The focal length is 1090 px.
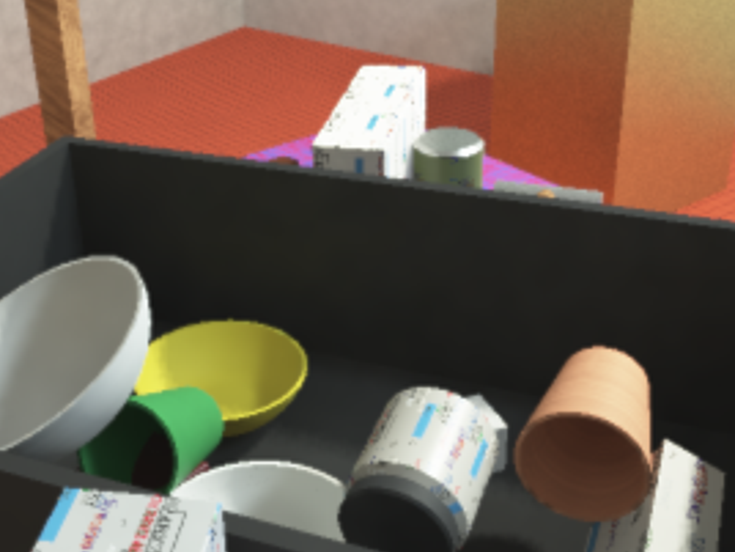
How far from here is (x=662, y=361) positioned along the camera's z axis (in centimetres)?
83.0

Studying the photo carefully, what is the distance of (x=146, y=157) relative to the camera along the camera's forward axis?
35.36 inches

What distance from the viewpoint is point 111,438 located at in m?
0.717

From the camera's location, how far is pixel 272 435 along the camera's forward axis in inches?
32.90

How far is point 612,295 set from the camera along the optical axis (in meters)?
0.818

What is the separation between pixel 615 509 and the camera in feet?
2.173

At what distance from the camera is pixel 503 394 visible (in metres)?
0.883

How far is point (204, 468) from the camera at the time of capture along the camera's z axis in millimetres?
729

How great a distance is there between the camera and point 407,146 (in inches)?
40.55
